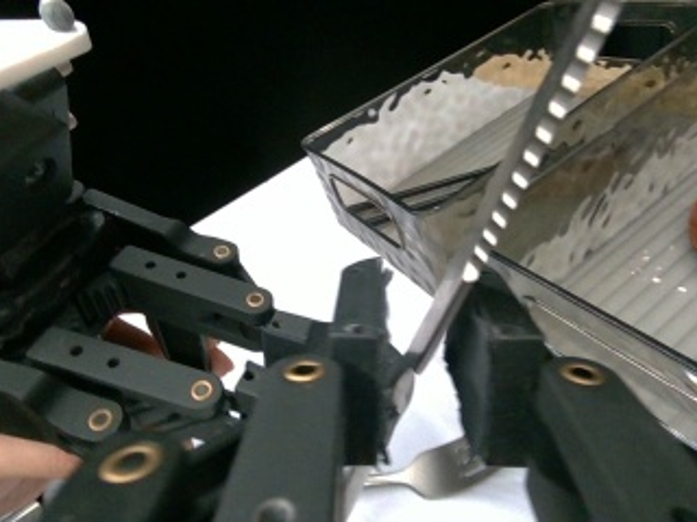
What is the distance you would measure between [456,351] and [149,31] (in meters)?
0.546

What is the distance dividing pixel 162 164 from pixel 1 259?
462 millimetres

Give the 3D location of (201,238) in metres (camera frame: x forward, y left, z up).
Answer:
(0.159, 0.049, 0.008)

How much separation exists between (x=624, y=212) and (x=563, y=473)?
10.30 inches

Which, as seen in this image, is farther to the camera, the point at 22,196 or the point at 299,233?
the point at 299,233

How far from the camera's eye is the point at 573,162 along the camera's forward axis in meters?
0.234

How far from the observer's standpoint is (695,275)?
0.239 metres

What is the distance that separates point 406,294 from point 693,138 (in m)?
0.201

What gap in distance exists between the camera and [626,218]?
0.918 ft

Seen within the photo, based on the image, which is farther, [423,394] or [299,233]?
[299,233]

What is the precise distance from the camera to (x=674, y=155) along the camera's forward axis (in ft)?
0.906

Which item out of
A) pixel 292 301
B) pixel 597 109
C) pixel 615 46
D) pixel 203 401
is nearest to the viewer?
pixel 203 401

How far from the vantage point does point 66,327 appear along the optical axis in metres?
0.141

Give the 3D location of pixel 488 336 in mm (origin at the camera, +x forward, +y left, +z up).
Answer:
(72, -21, -11)

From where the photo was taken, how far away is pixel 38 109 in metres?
0.137

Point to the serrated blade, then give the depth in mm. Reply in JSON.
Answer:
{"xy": [526, 164], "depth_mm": 66}

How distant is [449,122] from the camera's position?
411 millimetres

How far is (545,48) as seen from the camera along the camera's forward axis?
1.404 ft
